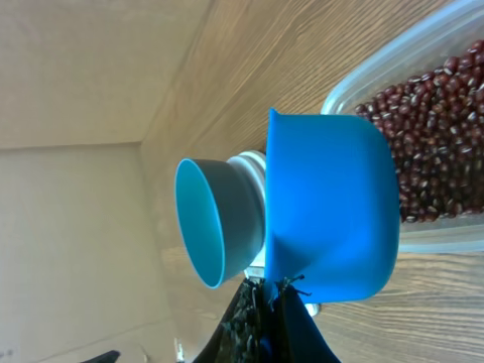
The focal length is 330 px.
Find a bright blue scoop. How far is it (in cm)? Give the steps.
Position in the image: (333, 191)
Endpoints: (267, 205), (398, 207)
Size in the image = √((398 − 267)² + (207 − 205)²) = 131 px
Actual size ≈ 4.5 cm
Depth = focal length × actual size ÷ size in the image = 330 × 4.5 ÷ 131 = 11.3 cm
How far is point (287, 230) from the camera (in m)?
0.102
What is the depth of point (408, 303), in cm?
28.4
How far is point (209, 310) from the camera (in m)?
0.757
